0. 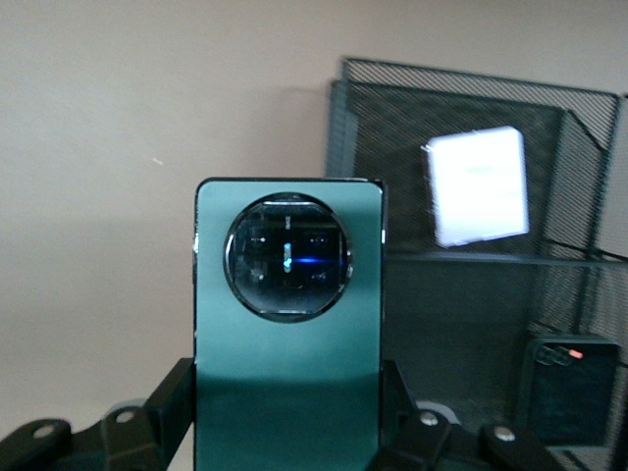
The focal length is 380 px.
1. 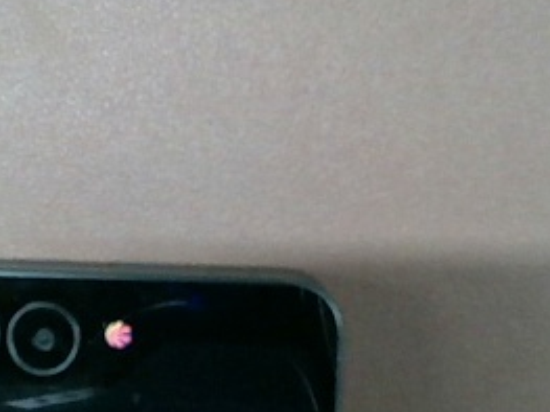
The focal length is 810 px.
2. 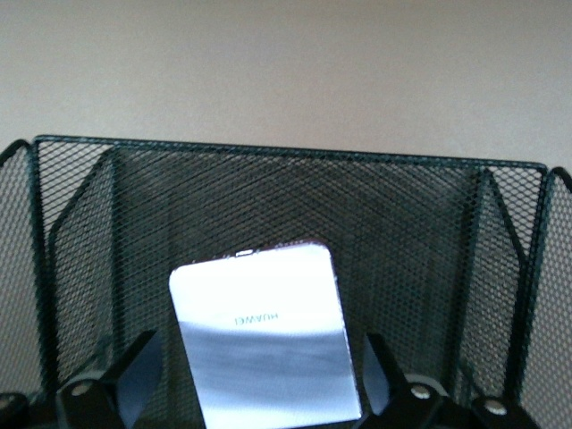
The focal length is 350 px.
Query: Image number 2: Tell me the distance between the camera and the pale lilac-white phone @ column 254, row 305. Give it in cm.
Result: 15.1
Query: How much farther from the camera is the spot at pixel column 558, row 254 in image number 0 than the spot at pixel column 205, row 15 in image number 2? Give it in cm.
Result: 17.0
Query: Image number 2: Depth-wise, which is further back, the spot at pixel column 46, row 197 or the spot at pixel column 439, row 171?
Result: spot at pixel column 439, row 171
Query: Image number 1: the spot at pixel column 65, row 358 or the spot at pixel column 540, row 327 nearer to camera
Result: spot at pixel column 65, row 358
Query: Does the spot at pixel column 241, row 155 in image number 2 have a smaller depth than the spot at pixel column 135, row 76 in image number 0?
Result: Yes.
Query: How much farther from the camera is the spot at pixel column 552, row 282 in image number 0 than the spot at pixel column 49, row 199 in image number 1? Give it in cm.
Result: 25.0
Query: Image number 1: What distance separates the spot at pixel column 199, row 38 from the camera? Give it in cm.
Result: 14.3
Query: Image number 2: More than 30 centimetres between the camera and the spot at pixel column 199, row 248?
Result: No.
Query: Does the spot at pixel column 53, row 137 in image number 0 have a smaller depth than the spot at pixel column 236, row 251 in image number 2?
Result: No.
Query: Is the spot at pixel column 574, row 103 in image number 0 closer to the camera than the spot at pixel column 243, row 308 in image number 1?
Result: No.
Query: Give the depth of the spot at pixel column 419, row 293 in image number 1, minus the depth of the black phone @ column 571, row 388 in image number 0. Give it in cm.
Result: -12.4
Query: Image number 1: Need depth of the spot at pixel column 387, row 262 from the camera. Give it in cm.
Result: 14.7
